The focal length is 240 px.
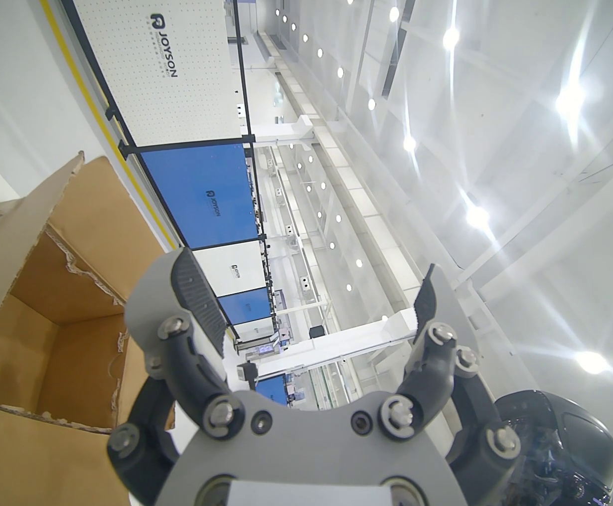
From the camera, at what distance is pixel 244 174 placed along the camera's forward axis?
2.592m

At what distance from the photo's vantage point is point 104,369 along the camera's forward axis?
43.3 centimetres

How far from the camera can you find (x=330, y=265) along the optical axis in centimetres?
883.9

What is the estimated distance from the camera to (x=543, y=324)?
382.1 cm

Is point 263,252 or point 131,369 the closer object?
point 131,369

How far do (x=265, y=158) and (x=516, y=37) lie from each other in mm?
7555

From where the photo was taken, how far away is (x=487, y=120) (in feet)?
13.145

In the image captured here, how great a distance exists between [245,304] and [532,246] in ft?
17.419

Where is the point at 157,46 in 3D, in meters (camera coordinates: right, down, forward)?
(-1.069, -1.476, 1.627)

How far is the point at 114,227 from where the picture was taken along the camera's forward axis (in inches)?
15.92

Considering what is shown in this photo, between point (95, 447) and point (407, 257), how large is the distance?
23.443 feet

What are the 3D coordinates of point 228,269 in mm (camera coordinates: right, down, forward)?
(-1245, 262, 3811)

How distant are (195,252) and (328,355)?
4.875 meters

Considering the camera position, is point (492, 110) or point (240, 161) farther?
point (492, 110)

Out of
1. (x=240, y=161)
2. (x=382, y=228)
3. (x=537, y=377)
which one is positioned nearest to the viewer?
(x=240, y=161)

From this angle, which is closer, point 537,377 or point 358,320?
point 537,377

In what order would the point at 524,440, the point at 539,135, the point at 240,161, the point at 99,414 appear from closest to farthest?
the point at 524,440 → the point at 99,414 → the point at 240,161 → the point at 539,135

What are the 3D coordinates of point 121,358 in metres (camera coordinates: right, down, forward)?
(-0.355, 0.203, 0.447)

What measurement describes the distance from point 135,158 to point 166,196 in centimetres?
44.9

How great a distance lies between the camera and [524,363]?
4.250 m

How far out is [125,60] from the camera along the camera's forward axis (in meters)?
1.643

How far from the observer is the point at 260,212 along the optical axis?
121.17 inches

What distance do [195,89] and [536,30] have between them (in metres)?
4.687
